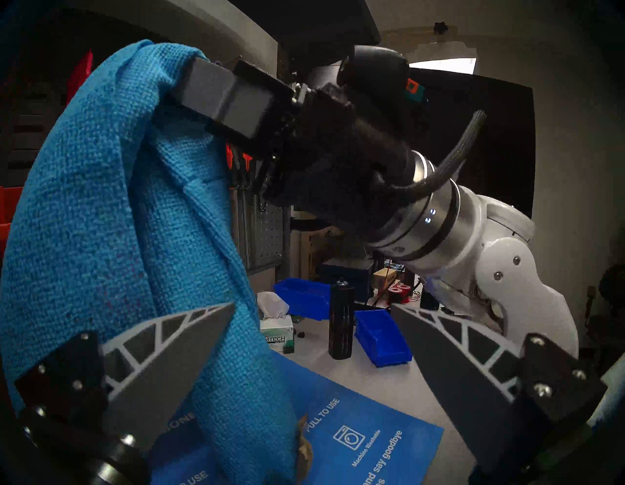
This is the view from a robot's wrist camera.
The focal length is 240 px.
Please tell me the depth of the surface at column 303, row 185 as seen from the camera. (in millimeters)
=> 130 millimeters
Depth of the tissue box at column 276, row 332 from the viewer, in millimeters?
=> 632 millimeters
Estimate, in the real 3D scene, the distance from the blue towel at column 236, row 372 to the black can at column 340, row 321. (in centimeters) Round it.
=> 52 centimeters
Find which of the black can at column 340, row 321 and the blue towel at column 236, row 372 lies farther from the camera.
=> The black can
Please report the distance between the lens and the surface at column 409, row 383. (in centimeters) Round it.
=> 52 centimeters
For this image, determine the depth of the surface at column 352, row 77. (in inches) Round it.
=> 5 inches
